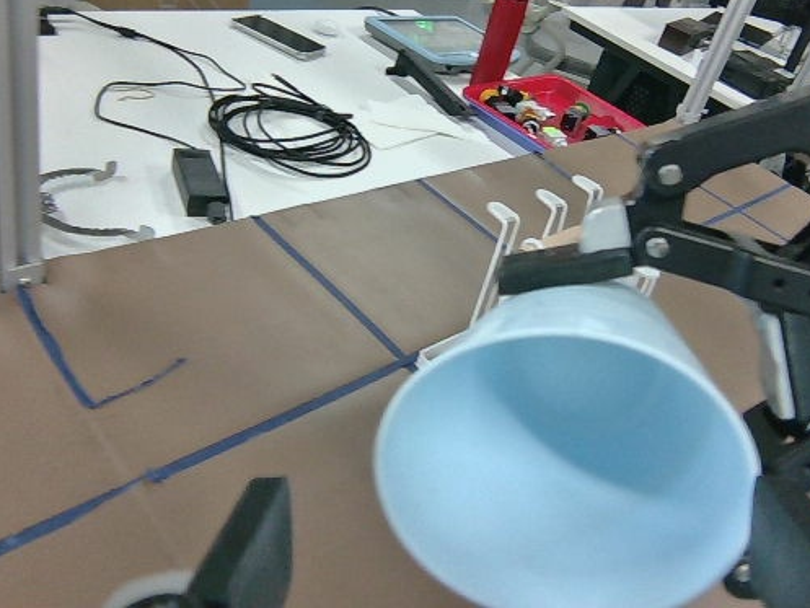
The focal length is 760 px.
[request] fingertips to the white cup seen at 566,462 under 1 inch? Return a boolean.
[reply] false
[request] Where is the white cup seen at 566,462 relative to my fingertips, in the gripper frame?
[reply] 1.7 cm right, 2.6 cm down, 7.3 cm forward
